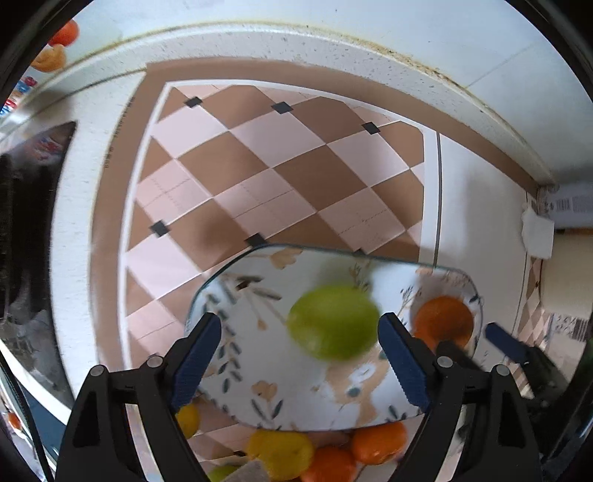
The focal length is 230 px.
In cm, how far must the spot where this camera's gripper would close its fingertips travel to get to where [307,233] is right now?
6.9

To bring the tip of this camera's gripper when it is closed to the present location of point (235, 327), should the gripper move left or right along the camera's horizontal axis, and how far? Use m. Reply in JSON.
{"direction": "left", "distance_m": 0.048}

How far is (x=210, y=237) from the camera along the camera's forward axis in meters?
0.169

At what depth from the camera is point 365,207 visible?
0.184m

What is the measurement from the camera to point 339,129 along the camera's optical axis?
178 millimetres

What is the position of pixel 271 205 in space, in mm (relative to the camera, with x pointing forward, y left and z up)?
(174, 21, 36)

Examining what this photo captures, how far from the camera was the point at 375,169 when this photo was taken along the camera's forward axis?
18.4 centimetres

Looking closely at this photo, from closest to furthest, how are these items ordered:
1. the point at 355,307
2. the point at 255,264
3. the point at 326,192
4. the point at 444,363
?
the point at 444,363
the point at 355,307
the point at 255,264
the point at 326,192

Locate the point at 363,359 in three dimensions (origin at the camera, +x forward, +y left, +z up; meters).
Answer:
(0.181, -0.058, -0.096)

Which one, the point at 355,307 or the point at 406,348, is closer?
the point at 406,348

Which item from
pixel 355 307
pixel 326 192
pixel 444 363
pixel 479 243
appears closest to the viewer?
pixel 444 363

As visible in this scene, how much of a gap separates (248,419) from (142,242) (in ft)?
0.577

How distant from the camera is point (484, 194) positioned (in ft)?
0.668

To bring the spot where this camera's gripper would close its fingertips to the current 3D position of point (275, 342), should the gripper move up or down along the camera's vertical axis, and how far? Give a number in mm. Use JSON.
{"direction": "down", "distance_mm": 37}

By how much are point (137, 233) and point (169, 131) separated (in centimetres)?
9.5

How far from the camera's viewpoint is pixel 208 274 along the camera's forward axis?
17.0 centimetres

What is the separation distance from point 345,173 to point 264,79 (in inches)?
4.77

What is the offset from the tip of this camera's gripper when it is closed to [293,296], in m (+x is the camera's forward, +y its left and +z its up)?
(0.039, 0.003, 0.001)

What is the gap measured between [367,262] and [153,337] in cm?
19.3

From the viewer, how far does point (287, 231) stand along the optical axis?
17.6cm

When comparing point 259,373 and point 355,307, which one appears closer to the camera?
point 355,307

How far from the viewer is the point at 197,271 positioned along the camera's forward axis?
168mm

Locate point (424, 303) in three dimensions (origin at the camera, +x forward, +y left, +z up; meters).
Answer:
(0.185, -0.118, -0.048)

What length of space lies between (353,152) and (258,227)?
4.11 inches

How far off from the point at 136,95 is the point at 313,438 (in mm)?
414

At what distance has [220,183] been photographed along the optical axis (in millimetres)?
168
